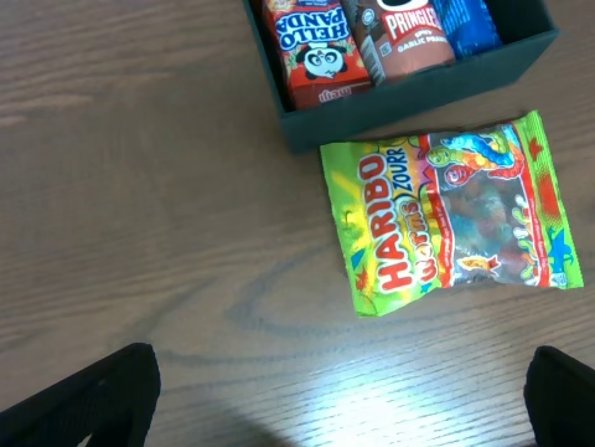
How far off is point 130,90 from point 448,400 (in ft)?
1.224

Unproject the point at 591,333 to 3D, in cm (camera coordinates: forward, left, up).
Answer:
(29.8, -23.6, -8.8)

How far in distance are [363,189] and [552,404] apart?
237mm

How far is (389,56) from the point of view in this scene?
28.2cm

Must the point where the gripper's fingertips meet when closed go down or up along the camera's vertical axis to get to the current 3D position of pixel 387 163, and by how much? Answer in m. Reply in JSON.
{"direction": "up", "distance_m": 0.081}

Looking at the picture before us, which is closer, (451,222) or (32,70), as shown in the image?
(451,222)

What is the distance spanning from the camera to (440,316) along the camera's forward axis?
0.314 metres

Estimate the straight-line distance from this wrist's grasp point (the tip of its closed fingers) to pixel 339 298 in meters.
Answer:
0.233

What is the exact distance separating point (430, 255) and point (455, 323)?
0.234 feet

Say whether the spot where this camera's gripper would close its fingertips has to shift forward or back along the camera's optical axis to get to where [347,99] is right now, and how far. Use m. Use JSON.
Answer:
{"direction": "forward", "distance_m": 0.177}

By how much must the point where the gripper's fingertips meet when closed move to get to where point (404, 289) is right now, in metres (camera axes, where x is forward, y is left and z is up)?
(0.189, -0.068, -0.014)

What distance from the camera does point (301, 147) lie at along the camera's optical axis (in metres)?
0.333

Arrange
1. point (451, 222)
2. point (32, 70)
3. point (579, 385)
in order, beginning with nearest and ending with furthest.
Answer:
point (579, 385)
point (451, 222)
point (32, 70)

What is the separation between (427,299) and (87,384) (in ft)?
0.923

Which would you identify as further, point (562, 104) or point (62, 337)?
point (62, 337)

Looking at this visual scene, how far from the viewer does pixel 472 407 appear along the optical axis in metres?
0.302

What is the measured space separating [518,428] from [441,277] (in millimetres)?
138

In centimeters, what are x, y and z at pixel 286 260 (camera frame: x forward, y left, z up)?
(33.4, 0.8, -3.0)

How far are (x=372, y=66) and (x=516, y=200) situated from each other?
0.487ft

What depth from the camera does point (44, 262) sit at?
1.173 ft

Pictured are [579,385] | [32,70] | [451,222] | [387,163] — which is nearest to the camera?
[579,385]

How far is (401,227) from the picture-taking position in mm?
289

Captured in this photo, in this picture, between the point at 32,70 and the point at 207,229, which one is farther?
the point at 32,70

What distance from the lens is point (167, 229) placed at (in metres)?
0.349

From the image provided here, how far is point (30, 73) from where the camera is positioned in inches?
14.99

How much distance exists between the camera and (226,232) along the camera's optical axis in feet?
1.123

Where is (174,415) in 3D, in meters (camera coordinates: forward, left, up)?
(0.329, 0.097, -0.152)
